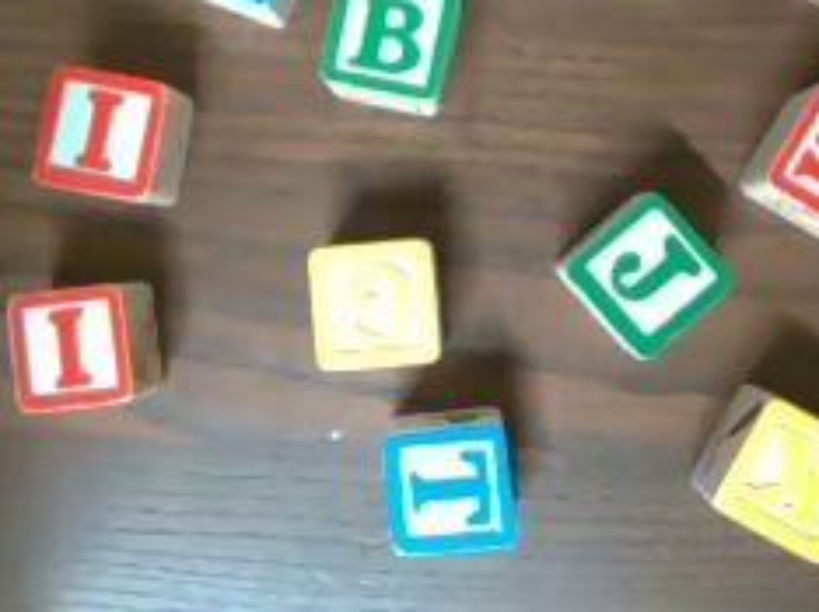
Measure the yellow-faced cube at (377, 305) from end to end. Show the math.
Actual size: about 3.0 cm
Endpoints: (312, 311), (434, 300)
Apparent size = sqrt((434 - 312)^2 + (311 - 300)^2) = 122 px
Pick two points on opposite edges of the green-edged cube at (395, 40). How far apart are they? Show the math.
Actual size: about 3.1 cm
Endpoints: (331, 27), (454, 52)
Apparent size = sqrt((454 - 331)^2 + (52 - 27)^2) = 126 px
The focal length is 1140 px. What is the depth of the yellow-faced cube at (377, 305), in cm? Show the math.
Distance from the camera = focal length * actual size / apparent size = 1140 * 3.0 / 122 = 28.0 cm
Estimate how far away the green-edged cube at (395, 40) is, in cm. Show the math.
Distance from the camera = focal length * actual size / apparent size = 1140 * 3.1 / 126 = 28.0 cm
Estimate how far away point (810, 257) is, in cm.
29.9
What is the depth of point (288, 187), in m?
0.311
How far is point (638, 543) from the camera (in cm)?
30.1
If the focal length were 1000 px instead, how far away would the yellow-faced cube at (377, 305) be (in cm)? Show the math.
Distance from the camera = focal length * actual size / apparent size = 1000 * 3.0 / 122 = 24.6 cm
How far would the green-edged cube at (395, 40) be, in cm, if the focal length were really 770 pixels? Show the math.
Distance from the camera = focal length * actual size / apparent size = 770 * 3.1 / 126 = 18.9 cm
